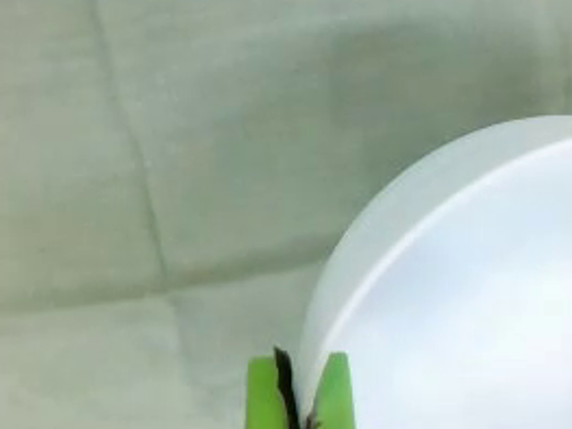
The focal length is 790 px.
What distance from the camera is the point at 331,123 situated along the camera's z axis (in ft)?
0.642

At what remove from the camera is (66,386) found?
8.37 inches

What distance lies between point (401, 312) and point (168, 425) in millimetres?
93

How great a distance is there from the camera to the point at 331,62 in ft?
0.620

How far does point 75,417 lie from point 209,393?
4.0 cm

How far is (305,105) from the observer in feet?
0.630

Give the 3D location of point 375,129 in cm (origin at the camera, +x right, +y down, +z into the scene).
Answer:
(2.3, -2.1, 20.0)

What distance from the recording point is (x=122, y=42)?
0.565ft

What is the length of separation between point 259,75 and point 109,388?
0.322 ft

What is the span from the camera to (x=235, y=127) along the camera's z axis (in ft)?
0.621

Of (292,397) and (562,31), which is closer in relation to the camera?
(292,397)

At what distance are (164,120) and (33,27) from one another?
38mm

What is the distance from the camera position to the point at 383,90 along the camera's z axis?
0.196 m

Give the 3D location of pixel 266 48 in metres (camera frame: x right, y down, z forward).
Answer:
(-0.004, -0.039, 0.182)

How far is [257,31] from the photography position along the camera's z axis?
0.180m

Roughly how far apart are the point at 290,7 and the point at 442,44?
0.042m

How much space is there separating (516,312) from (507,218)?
0.087 ft

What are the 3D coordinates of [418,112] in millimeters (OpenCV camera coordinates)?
(35, -26, 202)

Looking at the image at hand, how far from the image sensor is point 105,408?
0.719 feet
